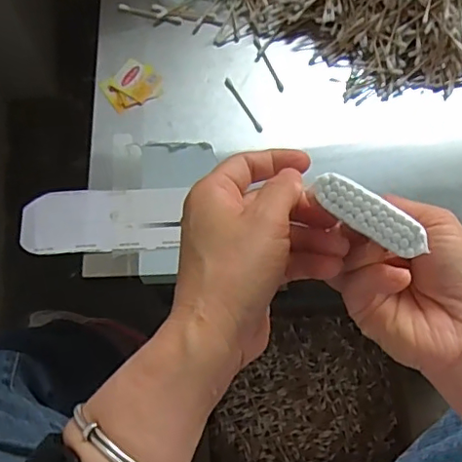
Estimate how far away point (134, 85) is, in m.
0.587
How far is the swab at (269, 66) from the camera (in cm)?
60.6
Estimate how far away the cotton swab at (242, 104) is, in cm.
58.8
